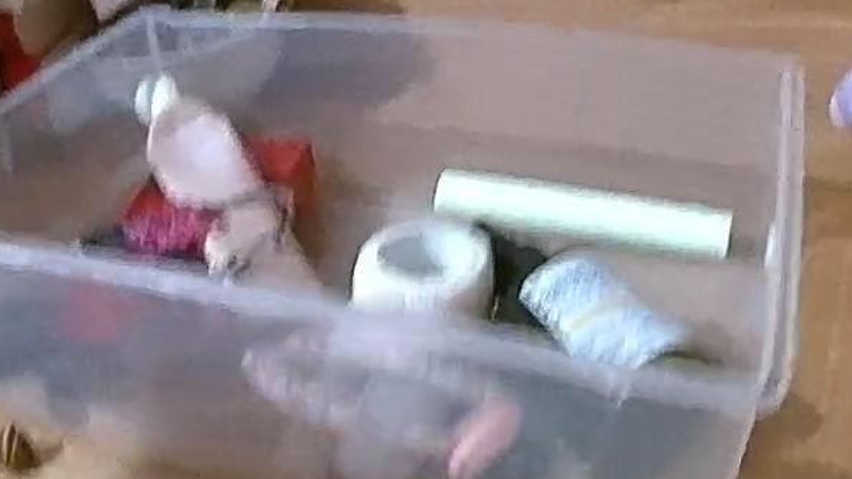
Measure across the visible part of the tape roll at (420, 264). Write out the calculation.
Real size: about 3.8 cm
Opposite edges: (359, 256), (495, 275)
Apparent size = sqrt((495 - 359)^2 + (275 - 256)^2) = 137 px
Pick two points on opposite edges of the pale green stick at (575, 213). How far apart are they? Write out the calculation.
Real size: about 10.9 cm
Opposite edges: (435, 193), (733, 236)
Apparent size = sqrt((733 - 435)^2 + (236 - 193)^2) = 301 px
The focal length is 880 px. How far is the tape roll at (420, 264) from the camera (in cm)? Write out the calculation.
Depth = focal length * real size / apparent size = 880 * 3.8 / 137 = 24.4 cm
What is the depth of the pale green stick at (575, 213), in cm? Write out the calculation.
Depth = focal length * real size / apparent size = 880 * 10.9 / 301 = 31.9 cm
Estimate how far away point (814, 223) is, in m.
0.317
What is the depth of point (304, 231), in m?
0.335
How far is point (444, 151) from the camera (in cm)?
33.2
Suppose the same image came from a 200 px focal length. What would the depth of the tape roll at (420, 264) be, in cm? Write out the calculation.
Depth = focal length * real size / apparent size = 200 * 3.8 / 137 = 5.5 cm
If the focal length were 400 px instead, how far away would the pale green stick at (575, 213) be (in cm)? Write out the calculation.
Depth = focal length * real size / apparent size = 400 * 10.9 / 301 = 14.5 cm
